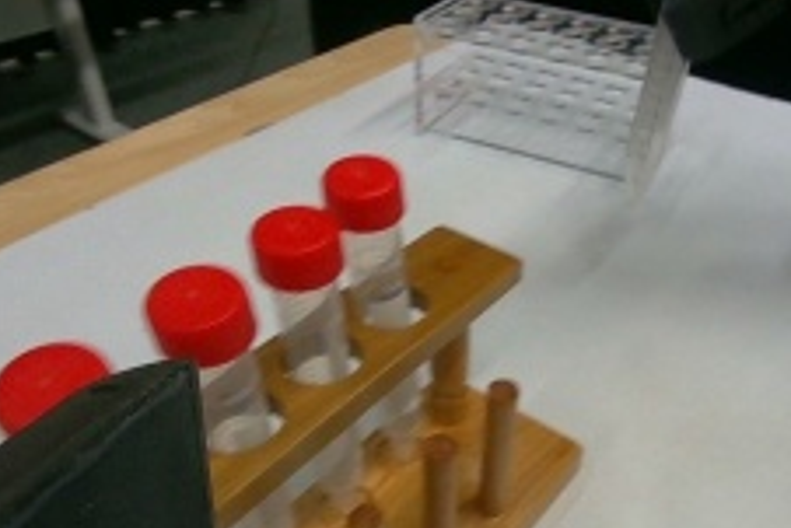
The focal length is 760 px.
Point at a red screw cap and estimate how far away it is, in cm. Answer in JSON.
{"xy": [197, 305], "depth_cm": 15.2}
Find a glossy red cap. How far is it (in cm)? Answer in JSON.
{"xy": [57, 368], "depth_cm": 13.8}
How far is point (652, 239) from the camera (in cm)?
42.3
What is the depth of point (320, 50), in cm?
155.9
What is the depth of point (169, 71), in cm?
204.6
